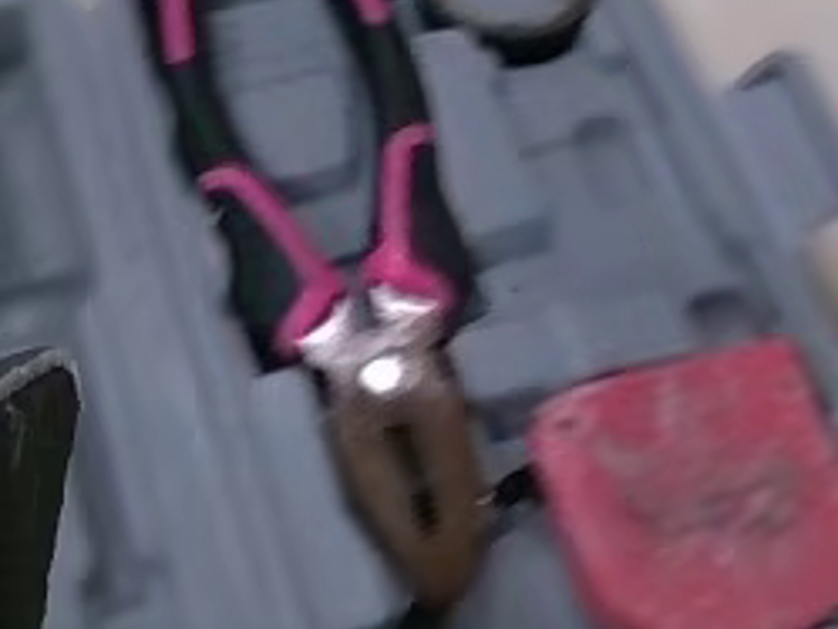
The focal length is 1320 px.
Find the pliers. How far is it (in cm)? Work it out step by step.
Pixel: (368, 331)
Edges: (234, 310), (464, 245)
Span in the image = √((464 - 234)² + (310 - 245)²) = 239 px
True span ≈ 4.9 cm
Distance = focal length × true span / span in the image = 1320 × 4.9 / 239 = 27.1 cm
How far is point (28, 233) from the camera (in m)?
0.27
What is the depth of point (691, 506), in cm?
24.3
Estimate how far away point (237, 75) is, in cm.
29.4
